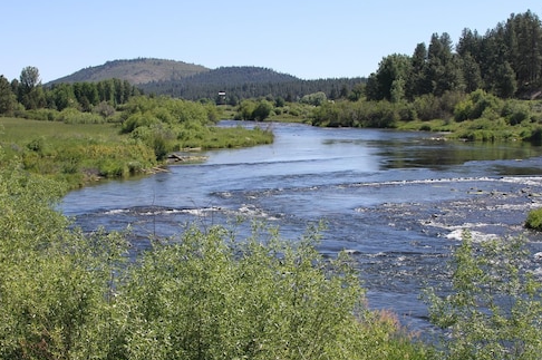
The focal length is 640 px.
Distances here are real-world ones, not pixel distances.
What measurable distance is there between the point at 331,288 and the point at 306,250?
2.91ft

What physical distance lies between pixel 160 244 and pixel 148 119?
73582 mm

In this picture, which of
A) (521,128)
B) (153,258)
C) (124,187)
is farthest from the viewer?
(521,128)

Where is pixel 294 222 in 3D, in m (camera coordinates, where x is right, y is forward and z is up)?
(1.05, 27.84, -1.85)

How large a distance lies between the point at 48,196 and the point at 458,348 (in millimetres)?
8280

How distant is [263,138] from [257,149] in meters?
10.5

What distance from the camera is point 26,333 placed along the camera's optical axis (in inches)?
257

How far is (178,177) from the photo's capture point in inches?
1725

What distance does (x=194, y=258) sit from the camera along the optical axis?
6.93 metres

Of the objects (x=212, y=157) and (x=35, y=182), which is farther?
(x=212, y=157)

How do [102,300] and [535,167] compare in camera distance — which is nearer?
[102,300]

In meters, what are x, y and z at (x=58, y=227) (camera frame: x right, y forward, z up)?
(-3.89, 11.83, -0.88)

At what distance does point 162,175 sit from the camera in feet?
148

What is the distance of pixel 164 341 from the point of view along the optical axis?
5.82m

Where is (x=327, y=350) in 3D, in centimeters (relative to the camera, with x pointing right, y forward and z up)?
(57, 637, -172)

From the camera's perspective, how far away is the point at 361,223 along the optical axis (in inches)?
1092

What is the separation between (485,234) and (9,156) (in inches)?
1045

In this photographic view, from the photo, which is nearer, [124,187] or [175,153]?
[124,187]

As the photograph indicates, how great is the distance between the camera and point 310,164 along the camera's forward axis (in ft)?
171

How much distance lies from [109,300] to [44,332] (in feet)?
3.81

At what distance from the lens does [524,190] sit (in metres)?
34.9

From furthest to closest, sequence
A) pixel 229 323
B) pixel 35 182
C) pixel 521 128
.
pixel 521 128
pixel 35 182
pixel 229 323

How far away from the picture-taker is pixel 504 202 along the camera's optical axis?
31.6 m
